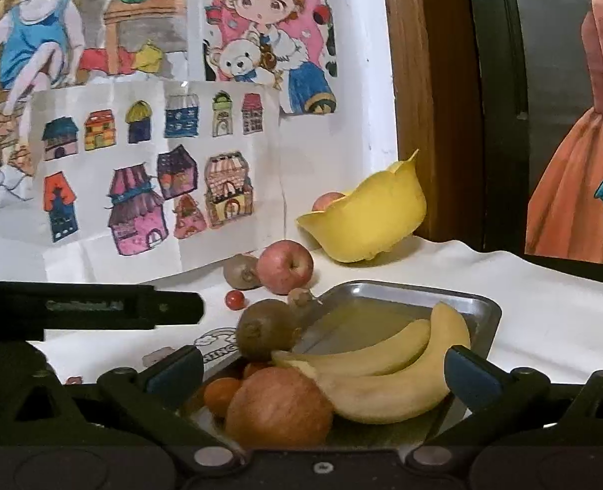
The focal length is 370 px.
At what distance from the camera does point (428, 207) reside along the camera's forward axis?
2.162ft

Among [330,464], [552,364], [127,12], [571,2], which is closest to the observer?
[330,464]

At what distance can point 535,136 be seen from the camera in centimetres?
67.1

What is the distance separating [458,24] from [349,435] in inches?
30.16

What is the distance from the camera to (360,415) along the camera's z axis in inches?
9.23

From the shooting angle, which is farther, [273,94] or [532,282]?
[273,94]

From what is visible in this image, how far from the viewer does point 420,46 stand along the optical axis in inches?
22.68

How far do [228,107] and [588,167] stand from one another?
2.375 ft

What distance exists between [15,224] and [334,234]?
0.425m

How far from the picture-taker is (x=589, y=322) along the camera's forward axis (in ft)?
1.046

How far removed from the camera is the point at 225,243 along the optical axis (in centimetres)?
54.2

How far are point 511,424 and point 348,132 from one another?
0.665 metres

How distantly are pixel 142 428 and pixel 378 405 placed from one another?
0.205m

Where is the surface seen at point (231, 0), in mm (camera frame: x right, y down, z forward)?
(-111, -373, 477)

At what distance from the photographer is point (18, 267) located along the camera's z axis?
362 millimetres

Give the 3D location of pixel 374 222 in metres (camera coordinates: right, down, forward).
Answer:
(0.096, -0.030, 0.491)

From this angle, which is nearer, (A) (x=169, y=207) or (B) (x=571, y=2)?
(A) (x=169, y=207)

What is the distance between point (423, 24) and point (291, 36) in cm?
23.6

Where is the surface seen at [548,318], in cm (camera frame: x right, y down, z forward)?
(27.4, 8.0, 34.6)

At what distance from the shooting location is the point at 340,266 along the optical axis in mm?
569

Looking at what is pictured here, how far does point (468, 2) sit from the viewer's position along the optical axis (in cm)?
65.1

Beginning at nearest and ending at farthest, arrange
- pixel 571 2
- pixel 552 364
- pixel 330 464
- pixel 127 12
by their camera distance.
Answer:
pixel 330 464 → pixel 552 364 → pixel 127 12 → pixel 571 2

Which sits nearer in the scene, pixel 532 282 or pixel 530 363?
pixel 530 363
